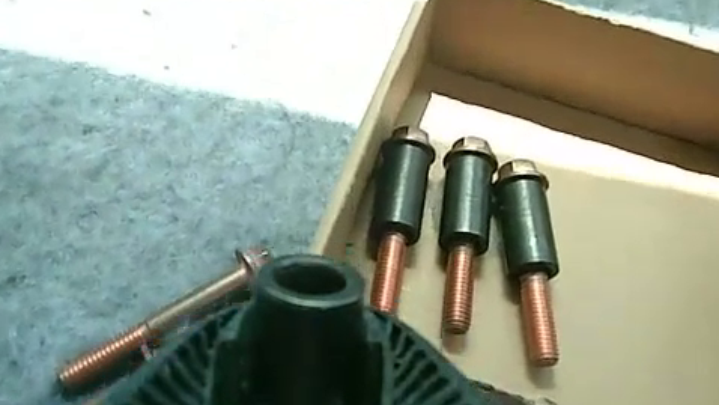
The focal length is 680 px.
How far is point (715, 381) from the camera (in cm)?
23.2
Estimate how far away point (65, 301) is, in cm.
22.5
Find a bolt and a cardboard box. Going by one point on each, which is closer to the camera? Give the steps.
Bolt: pixel (530, 255), depth ≈ 23.2 cm
Cardboard box: pixel (664, 140), depth ≈ 28.8 cm
Comparison: 23.2 < 28.8
Answer: bolt
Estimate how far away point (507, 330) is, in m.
0.233
